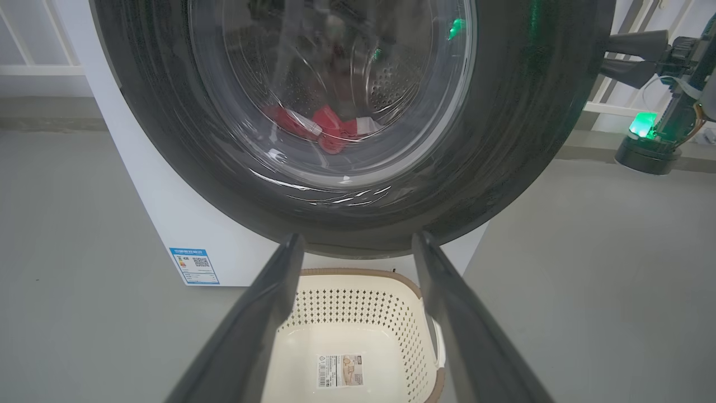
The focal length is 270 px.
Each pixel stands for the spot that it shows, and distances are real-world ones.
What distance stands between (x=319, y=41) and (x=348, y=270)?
1.223 feet

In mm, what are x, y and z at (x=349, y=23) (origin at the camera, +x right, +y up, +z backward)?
(-14, 266, -368)

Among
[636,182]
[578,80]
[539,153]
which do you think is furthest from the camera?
[636,182]

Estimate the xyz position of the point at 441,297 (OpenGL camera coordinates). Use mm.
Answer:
(23, -23, -77)

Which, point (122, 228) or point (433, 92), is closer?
point (433, 92)

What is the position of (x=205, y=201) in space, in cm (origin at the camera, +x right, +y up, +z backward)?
(-25.7, 2.5, -44.8)

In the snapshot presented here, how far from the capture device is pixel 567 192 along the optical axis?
107.3 cm

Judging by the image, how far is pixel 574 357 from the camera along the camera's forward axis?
552 millimetres

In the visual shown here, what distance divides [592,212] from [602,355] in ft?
2.043

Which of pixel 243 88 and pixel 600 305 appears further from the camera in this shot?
pixel 600 305

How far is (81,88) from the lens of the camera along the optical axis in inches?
49.78

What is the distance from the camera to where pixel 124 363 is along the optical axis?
48.1 cm

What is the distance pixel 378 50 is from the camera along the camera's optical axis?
38.6 cm

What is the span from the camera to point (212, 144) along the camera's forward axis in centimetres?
36.2

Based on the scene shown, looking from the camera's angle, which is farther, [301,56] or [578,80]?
[301,56]

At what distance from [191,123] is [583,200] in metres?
1.297

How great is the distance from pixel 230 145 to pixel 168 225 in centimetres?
22.5

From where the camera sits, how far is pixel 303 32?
1.232ft

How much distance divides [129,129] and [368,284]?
0.447 metres

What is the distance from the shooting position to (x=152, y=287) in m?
0.608

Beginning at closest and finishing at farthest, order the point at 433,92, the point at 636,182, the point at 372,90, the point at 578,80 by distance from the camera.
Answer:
the point at 578,80 → the point at 433,92 → the point at 372,90 → the point at 636,182

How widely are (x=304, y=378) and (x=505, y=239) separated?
0.682 metres

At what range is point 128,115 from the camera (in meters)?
0.353
